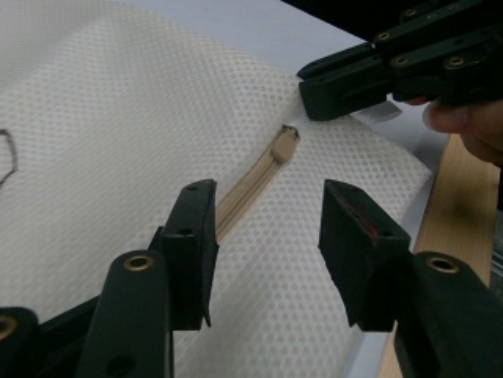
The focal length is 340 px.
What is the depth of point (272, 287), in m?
0.150
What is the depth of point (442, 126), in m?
0.171
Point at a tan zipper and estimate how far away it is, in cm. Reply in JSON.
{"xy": [249, 185], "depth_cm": 17.5}
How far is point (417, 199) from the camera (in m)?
0.227
